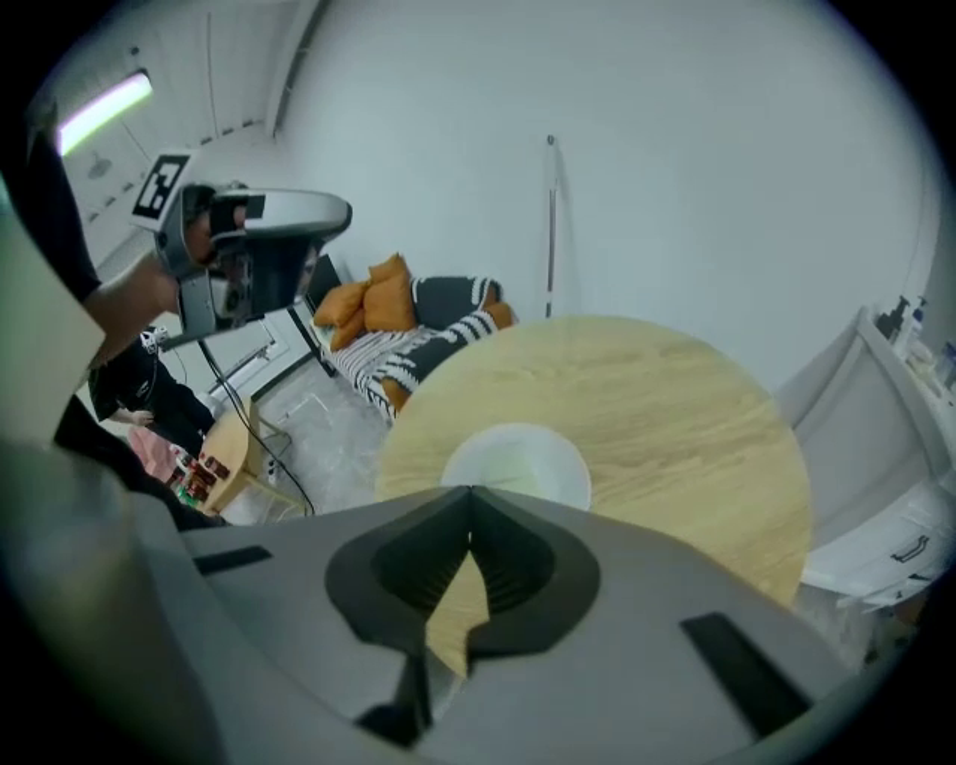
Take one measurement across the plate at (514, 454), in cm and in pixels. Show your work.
Physical size ≈ 14.7 cm
Opposite edges: (457, 449), (587, 472)
Apparent size = √((587 − 457)² + (472 − 449)²) = 132 px
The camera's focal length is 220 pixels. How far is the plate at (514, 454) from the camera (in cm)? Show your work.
Depth = focal length × physical size ÷ apparent size = 220 × 14.7 ÷ 132 = 24.5 cm
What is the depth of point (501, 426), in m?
0.283
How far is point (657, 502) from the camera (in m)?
0.167
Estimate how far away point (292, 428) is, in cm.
156.6
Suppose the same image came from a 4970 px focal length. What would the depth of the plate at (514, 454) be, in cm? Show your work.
Depth = focal length × physical size ÷ apparent size = 4970 × 14.7 ÷ 132 = 553.5 cm
